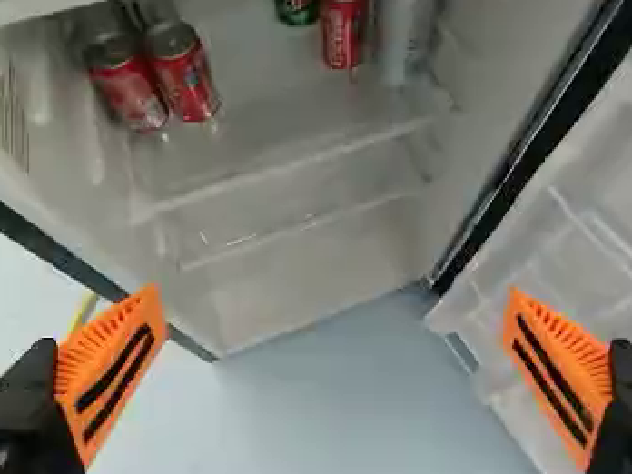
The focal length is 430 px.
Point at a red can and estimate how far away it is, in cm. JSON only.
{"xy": [182, 71], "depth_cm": 43.7}
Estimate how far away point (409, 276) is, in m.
0.805
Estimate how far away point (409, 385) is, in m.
0.732
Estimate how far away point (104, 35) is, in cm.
43.3
